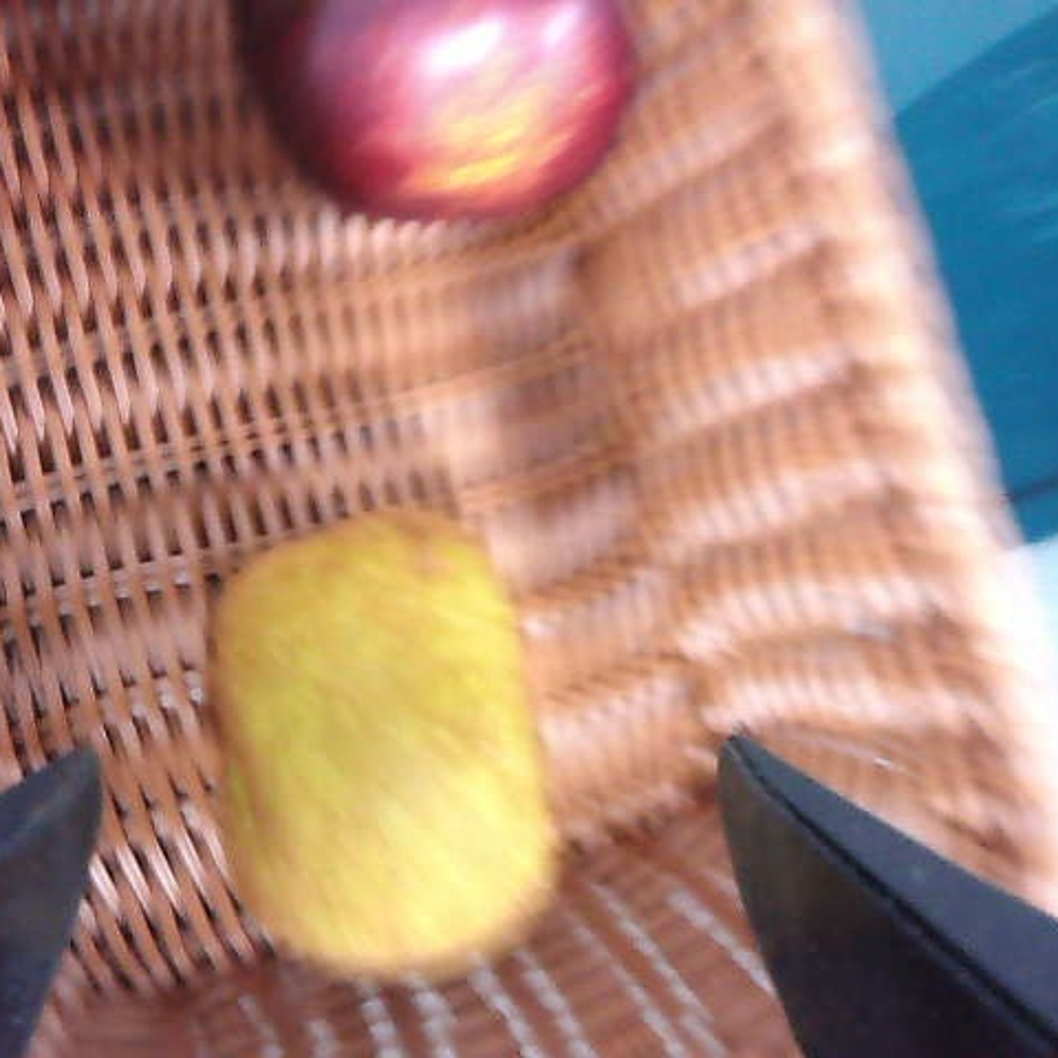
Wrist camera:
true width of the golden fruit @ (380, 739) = 4.8 centimeters
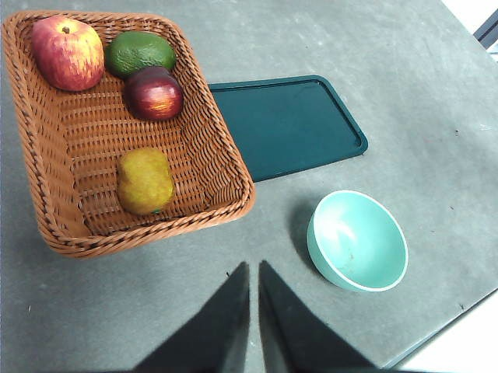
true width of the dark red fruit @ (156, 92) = 6.8 centimeters
